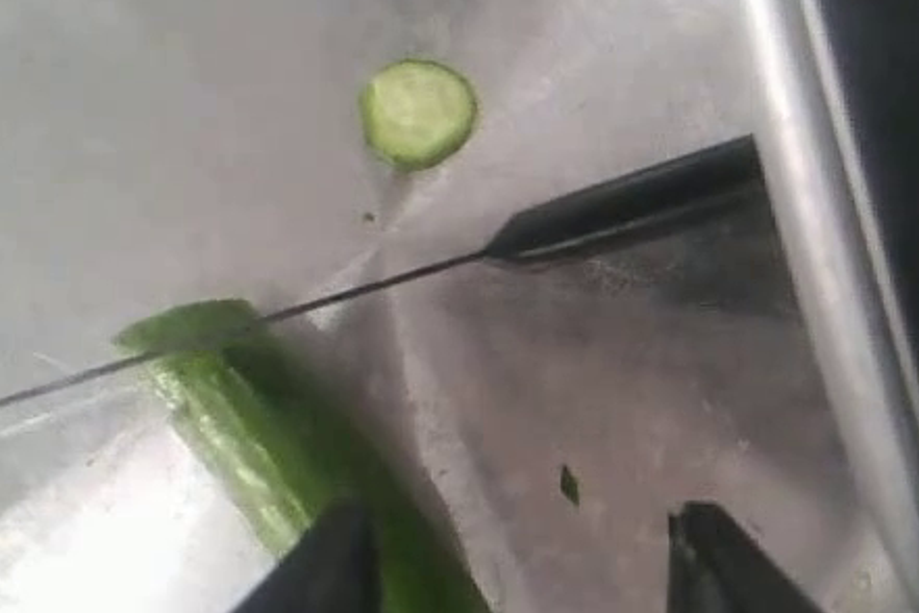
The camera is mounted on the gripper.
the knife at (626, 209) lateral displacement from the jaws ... 22 mm right
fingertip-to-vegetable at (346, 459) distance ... 73 mm
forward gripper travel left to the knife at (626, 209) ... 104 mm
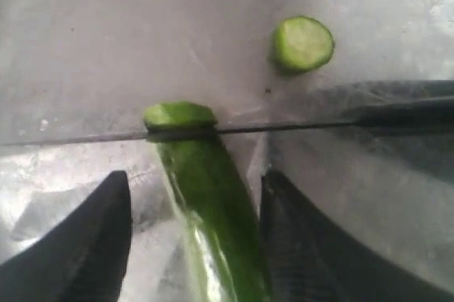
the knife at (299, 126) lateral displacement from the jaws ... 41 mm right
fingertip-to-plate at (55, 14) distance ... 86 mm
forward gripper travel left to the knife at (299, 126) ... 42 mm
